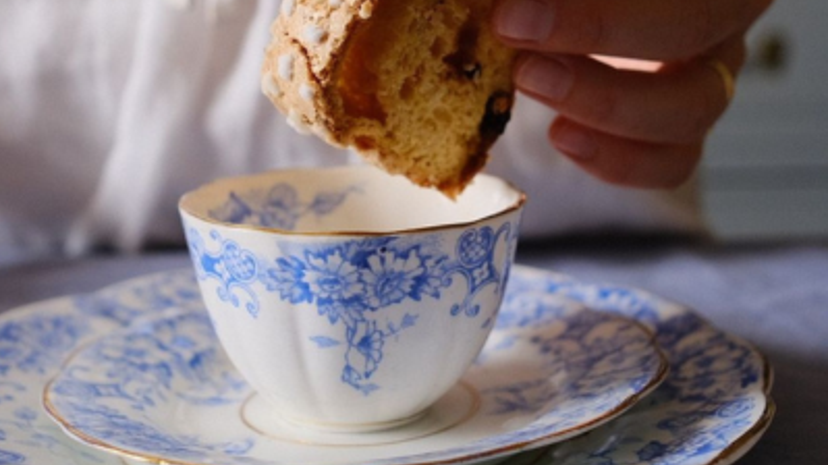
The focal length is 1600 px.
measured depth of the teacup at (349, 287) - 355 mm.
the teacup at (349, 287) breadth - 69 mm.
